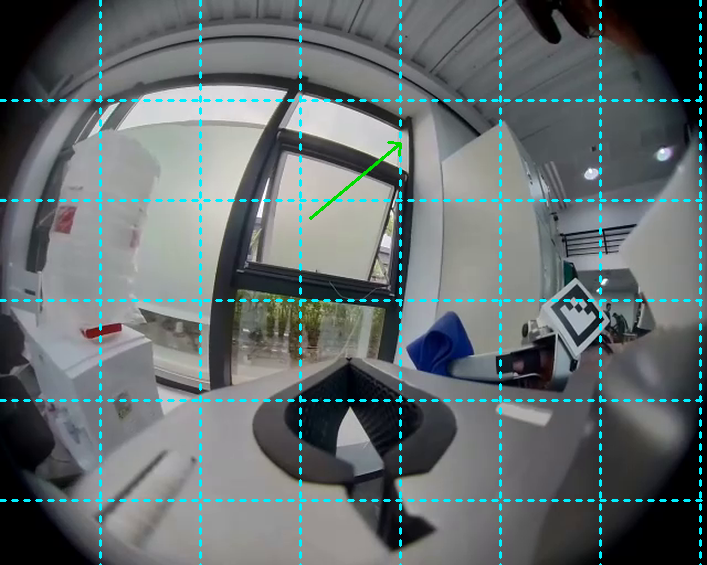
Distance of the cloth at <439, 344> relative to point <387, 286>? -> around 76.9 cm
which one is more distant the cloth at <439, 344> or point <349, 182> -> point <349, 182>
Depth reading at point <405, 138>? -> around 105.7 cm
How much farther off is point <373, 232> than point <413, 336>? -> around 32.8 cm
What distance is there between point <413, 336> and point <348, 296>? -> around 40.2 cm
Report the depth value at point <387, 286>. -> around 94.9 cm
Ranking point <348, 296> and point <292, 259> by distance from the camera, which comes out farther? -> point <292, 259>
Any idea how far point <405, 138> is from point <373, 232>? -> around 85.0 cm
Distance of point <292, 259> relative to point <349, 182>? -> around 64.5 cm
